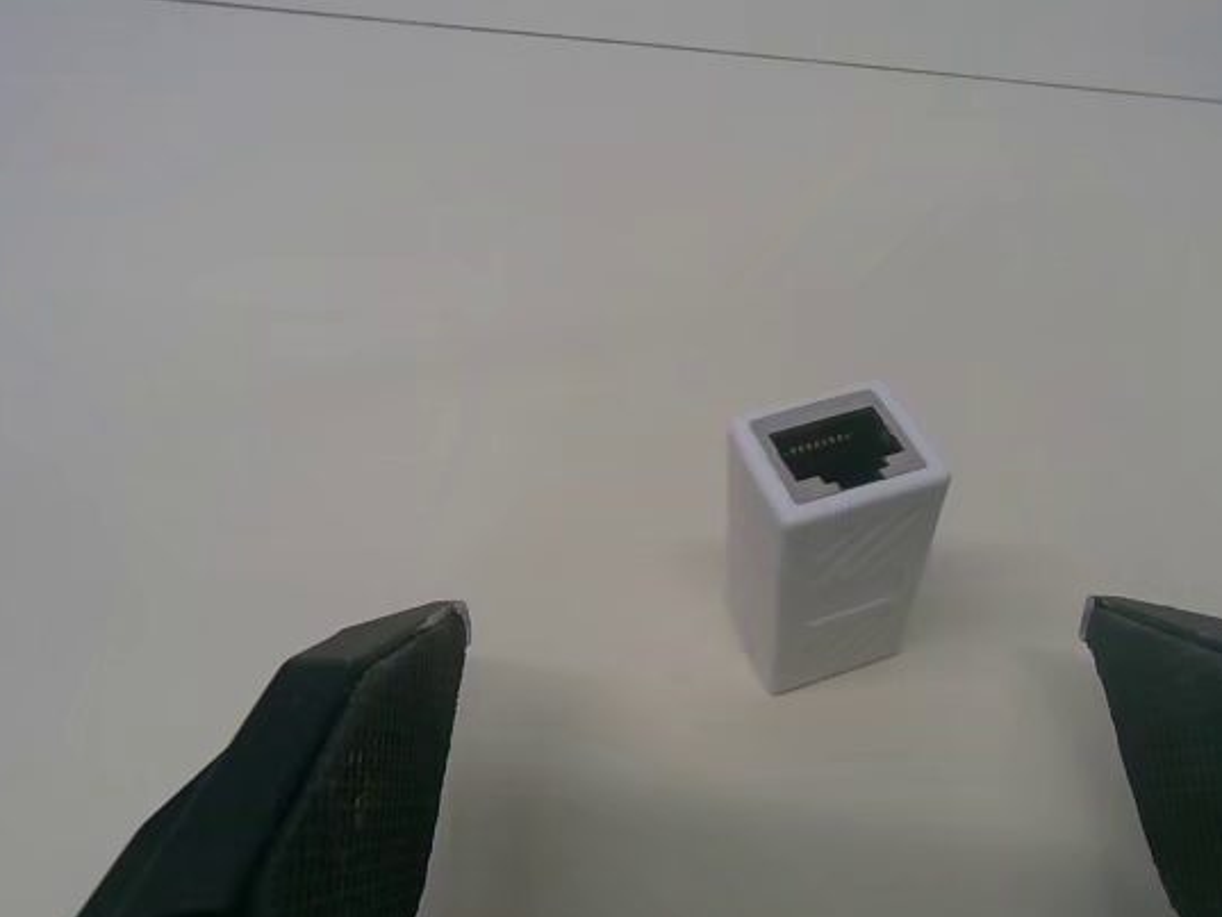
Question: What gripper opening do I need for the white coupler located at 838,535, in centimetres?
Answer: 2.7 centimetres

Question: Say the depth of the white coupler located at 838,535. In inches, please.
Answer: 3.8 inches

